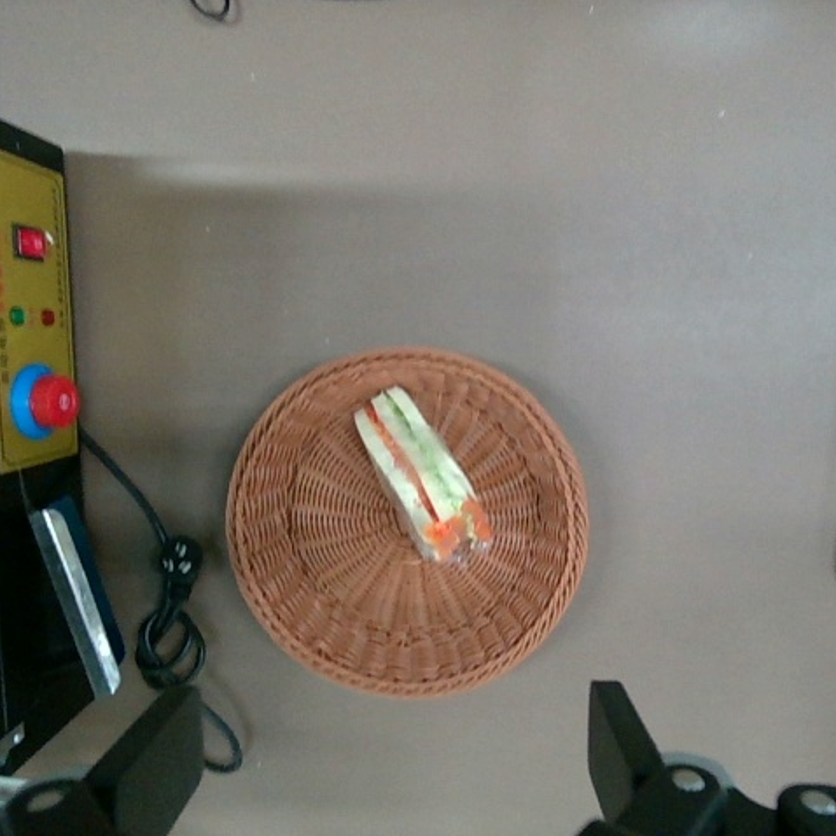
[request] How broad is the wicker basket? A rough figure will do.
[reply] 0.30m
[request] Let me know the depth of the wicker basket. A rough figure will do.
[reply] 0.59m
